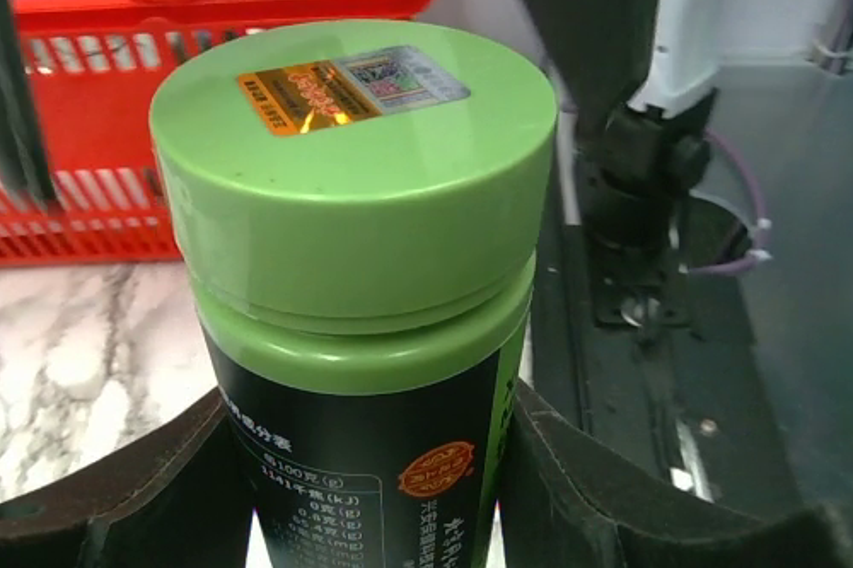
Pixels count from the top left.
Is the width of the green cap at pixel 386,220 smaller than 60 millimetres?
yep
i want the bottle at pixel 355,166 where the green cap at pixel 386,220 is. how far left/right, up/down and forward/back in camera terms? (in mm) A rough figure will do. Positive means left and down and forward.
-3, +6, -3
